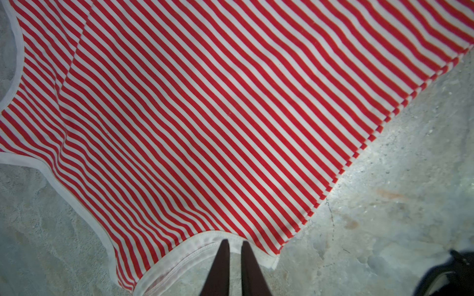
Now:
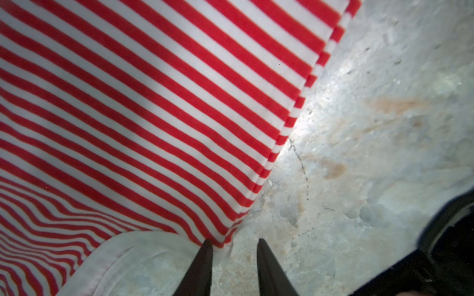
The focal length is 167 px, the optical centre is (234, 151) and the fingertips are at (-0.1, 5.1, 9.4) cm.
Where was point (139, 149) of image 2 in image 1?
[243, 181]
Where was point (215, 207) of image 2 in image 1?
[277, 227]
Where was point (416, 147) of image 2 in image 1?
[403, 222]
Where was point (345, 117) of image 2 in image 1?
[359, 193]
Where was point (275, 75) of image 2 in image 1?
[323, 164]
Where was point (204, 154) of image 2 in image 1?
[277, 194]
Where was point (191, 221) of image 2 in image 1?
[259, 233]
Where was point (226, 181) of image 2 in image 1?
[287, 213]
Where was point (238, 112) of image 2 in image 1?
[301, 176]
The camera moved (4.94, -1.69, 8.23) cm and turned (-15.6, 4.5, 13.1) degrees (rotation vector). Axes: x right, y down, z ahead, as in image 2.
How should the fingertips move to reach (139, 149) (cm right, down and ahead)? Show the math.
In image 1: (243, 181)
Lens distortion: small
With the camera's turn undone = (243, 181) rotated by (15.6, -4.5, -13.1) degrees = (231, 134)
Parallax in x = 231 - 139 = 92 px
Pixels from centre = 231 - 234 = -3 px
Depth = (focal length × move right - pixels from centre × move ahead) / parallax = (167 × 4.94 - (-3) × 8.23) / 92 = (824.98 - (-24.69)) / 92 = 849.67 / 92 = 9.2 cm
Right of the camera = (x - centre x) × depth / focal length = (139 - 234) × 9.2 / 167 = -5.2 cm
Down from the camera = (y - centre y) × depth / focal length = (149 - 151) × 9.2 / 167 = -0.1 cm
From the fingertips = (right, down, depth) - fingertips = (-5.2, -0.1, 9.2) - (-0.1, 5.1, 9.4) = (-5.1, -5.2, -0.2) cm
Would the fingertips close on that exact spot? no
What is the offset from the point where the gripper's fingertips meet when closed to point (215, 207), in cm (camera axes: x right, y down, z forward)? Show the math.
In image 1: (277, 227)
Lens distortion: small
With the camera's turn undone = (277, 227) rotated by (15.6, -4.5, -13.1) degrees = (270, 168)
Parallax in x = 270 - 215 = 55 px
Pixels from centre = 270 - 234 = 36 px
Depth = (focal length × move right - pixels from centre × move ahead) / parallax = (167 × 4.94 - 36 × 8.23) / 55 = (824.98 - 296.28) / 55 = 528.7 / 55 = 9.6 cm
Right of the camera ≈ -1.1 cm
Down from the camera ≈ 3.0 cm
From the fingertips = (right, down, depth) - fingertips = (-1.1, 3.0, 9.6) - (-0.1, 5.1, 9.4) = (-1.0, -2.1, 0.2) cm
Would the fingertips close on that exact spot? maybe
